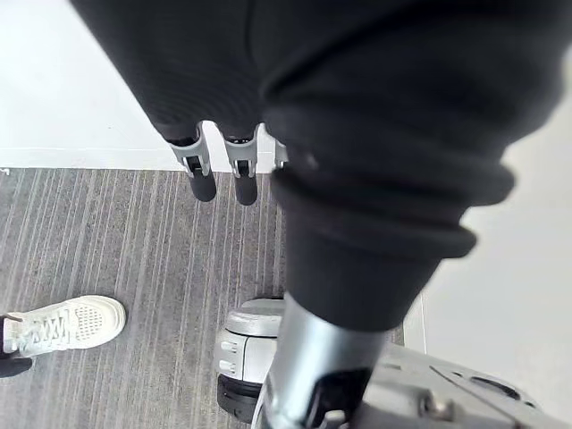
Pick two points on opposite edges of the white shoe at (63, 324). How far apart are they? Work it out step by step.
Actual span ≈ 9.2 cm
Endpoints: (60, 303), (67, 349)
Apparent span = √((67 - 60)² + (349 - 303)²) = 47 px
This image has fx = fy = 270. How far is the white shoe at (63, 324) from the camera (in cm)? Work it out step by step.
Distance = focal length × actual span / apparent span = 270 × 9.2 / 47 = 52.9 cm
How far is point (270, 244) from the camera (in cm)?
61.5
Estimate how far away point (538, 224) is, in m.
0.218
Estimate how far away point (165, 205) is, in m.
0.642
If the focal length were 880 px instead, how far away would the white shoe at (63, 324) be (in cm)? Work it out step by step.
Distance = focal length × actual span / apparent span = 880 × 9.2 / 47 = 172.3 cm
